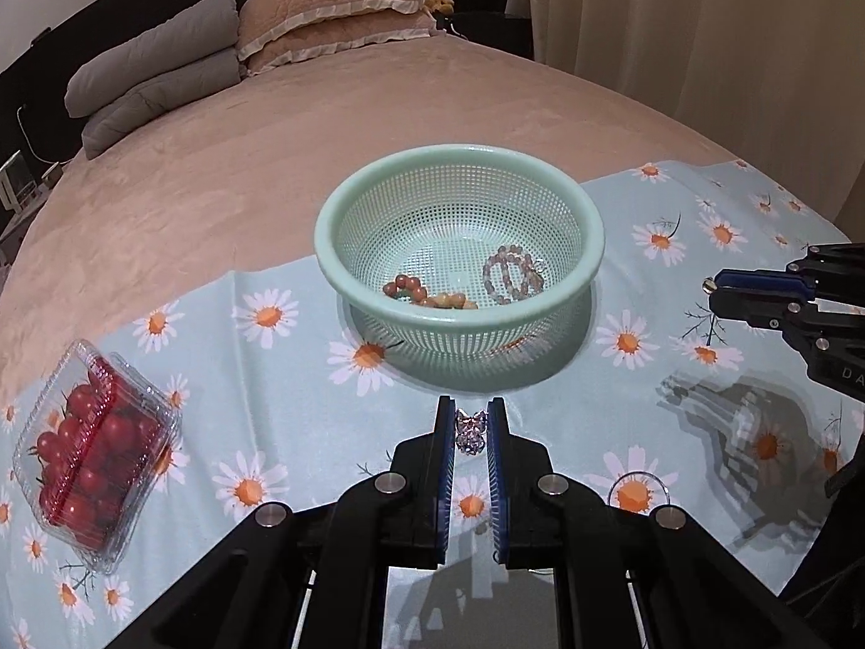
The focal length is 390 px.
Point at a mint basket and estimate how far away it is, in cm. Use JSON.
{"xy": [461, 231], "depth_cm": 36.6}
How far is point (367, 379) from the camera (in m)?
0.262
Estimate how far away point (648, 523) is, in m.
0.065
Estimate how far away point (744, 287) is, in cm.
16.5
